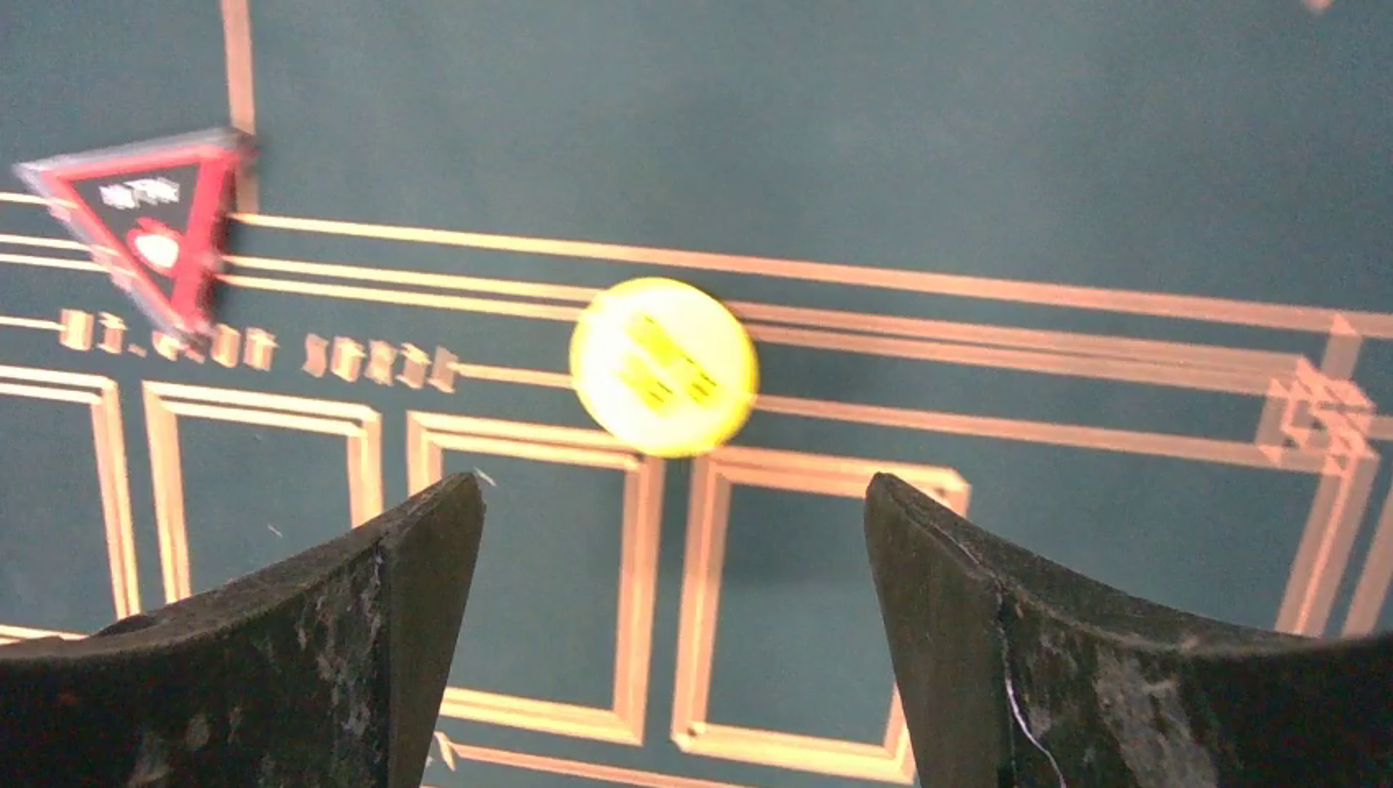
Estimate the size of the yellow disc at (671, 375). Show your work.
Real size ≈ 5.7 cm
Edges: (595, 299), (731, 435)
Size in the image = √((731 − 595)² + (435 − 299)²) = 192 px
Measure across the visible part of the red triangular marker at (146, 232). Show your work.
Real size ≈ 5.6 cm
Edges: (131, 145), (163, 330)
Size in the image = √((163 − 131)² + (330 − 145)²) = 188 px
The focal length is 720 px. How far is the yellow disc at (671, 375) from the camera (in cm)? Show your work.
Distance = focal length × real size ÷ size in the image = 720 × 5.7 ÷ 192 = 21.4 cm
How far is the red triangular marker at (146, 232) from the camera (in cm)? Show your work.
Distance = focal length × real size ÷ size in the image = 720 × 5.6 ÷ 188 = 21.4 cm
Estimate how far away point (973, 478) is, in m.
0.21
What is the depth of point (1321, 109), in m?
0.18
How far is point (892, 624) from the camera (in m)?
0.13
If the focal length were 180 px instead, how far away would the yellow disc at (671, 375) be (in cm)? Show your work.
Distance = focal length × real size ÷ size in the image = 180 × 5.7 ÷ 192 = 5.3 cm
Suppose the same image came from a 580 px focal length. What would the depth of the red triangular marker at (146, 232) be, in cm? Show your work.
Distance = focal length × real size ÷ size in the image = 580 × 5.6 ÷ 188 = 17.3 cm
